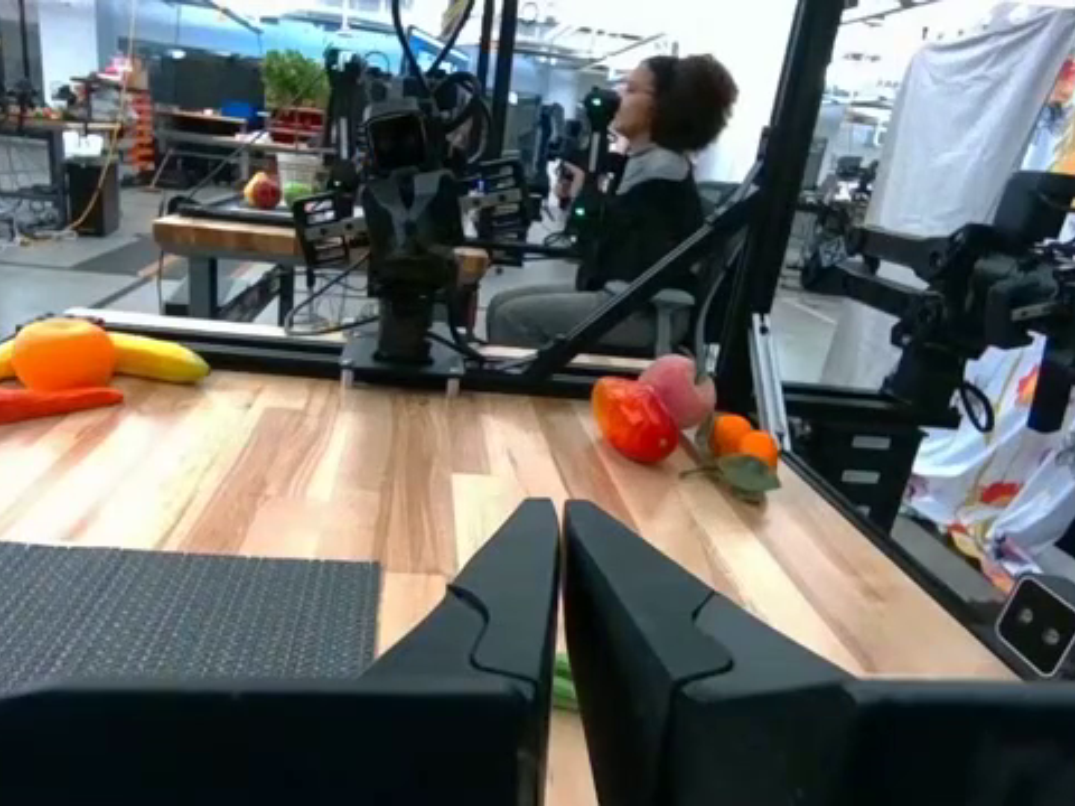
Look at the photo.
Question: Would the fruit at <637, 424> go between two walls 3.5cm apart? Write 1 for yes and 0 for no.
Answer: 0

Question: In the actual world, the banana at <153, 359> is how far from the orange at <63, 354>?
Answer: 7.6cm.

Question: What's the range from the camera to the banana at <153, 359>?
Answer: 66.1cm.

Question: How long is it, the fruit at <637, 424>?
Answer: 8.4cm.

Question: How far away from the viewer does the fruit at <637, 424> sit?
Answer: 62.1cm.

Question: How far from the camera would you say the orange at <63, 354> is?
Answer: 60.0cm.

